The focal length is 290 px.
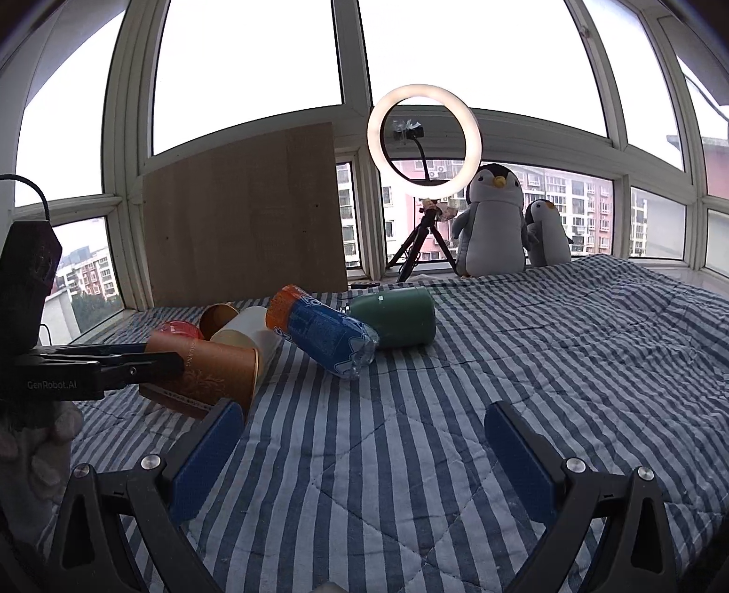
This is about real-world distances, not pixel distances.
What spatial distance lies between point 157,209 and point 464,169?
0.760 m

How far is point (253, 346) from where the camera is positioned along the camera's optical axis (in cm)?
30.5

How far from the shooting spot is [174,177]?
1.974 feet

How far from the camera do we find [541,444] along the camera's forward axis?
0.068 meters

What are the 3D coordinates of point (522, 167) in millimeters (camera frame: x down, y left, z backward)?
(-379, -454, -689)

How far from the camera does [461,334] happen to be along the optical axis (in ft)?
1.287

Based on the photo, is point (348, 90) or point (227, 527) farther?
point (348, 90)

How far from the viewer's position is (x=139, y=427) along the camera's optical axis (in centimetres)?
22.8

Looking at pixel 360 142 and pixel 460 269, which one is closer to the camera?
pixel 360 142

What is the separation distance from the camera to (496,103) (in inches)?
24.80

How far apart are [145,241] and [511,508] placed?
0.916 meters

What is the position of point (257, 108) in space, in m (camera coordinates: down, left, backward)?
(-0.504, 0.278, -0.616)

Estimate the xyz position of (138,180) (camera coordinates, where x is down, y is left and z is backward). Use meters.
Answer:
(-0.362, 0.670, -0.618)

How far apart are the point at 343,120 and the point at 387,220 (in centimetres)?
28.3

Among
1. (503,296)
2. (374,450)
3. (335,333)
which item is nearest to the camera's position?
(374,450)

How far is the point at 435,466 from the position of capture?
0.602ft

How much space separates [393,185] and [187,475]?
2.141 feet

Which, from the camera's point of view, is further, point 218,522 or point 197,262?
point 197,262

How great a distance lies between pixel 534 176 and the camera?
2.294 feet

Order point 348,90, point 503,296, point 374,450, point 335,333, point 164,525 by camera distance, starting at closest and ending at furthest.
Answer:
point 164,525, point 374,450, point 335,333, point 503,296, point 348,90

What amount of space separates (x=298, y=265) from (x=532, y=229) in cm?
60.4

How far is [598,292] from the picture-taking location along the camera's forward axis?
18.17 inches

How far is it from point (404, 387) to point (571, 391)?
0.601ft
